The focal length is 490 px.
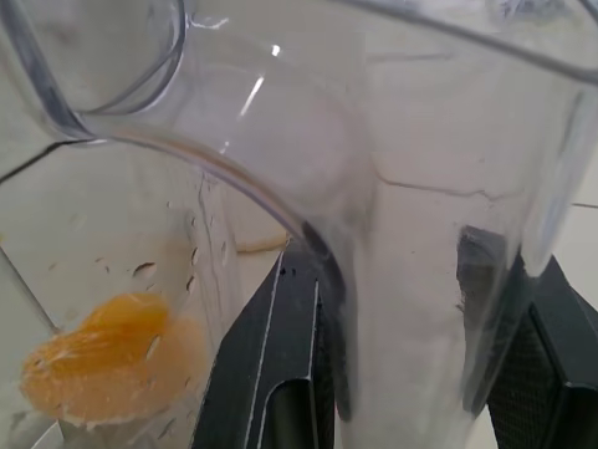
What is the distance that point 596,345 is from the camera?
0.205 ft

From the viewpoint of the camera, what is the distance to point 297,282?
0.240 feet

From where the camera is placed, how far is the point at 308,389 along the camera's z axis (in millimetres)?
62

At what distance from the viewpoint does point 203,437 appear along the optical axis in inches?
2.26

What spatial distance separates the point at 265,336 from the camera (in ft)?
0.22

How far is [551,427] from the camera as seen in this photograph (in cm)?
6.1

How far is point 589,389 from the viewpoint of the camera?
0.188 feet

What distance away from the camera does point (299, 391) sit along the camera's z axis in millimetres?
62
